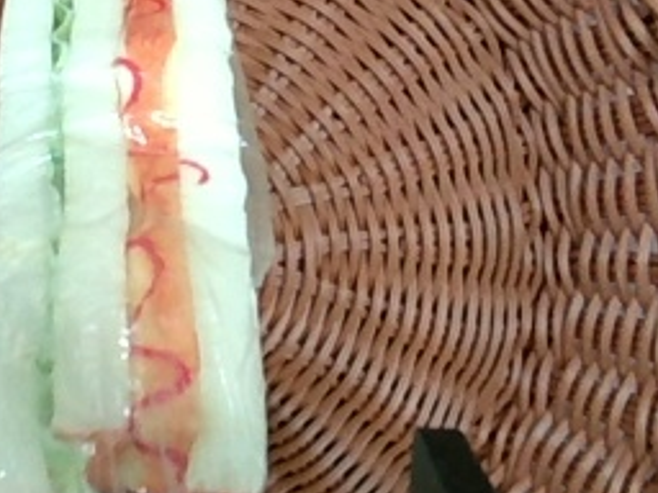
For this image, determine the depth of the point at (381, 378).
(A) 0.102 m
(B) 0.204 m
(C) 0.144 m
(D) 0.289 m

D

For this image, determine the depth of the point at (309, 175).
(A) 0.483 m
(B) 1.510 m
(C) 0.854 m
(D) 0.273 m

D

For this image, determine the depth of the point at (188, 214).
(A) 0.183 m
(B) 0.057 m
(C) 0.328 m
(D) 0.102 m

A

